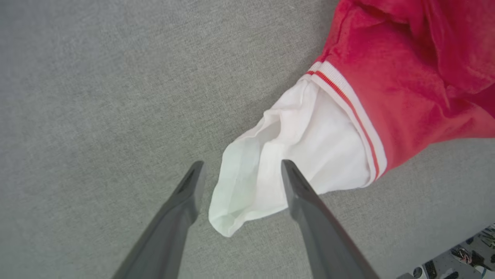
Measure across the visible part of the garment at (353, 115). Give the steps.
Actual size ≈ 11.1 cm
Edges: (326, 41), (376, 178)
Apparent size = sqrt((376 - 326)^2 + (178 - 41)^2) = 146 px
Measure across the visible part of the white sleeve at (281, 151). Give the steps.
Actual size ≈ 10.8 cm
Edges: (219, 174), (353, 125)
Apparent size = sqrt((353 - 219)^2 + (174 - 125)^2) = 143 px
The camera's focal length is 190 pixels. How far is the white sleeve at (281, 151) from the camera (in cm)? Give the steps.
Distance from the camera = focal length * actual size / apparent size = 190 * 10.8 / 143 = 14.3 cm
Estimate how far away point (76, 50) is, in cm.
16.2
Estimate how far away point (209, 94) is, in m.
0.16
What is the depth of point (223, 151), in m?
0.16
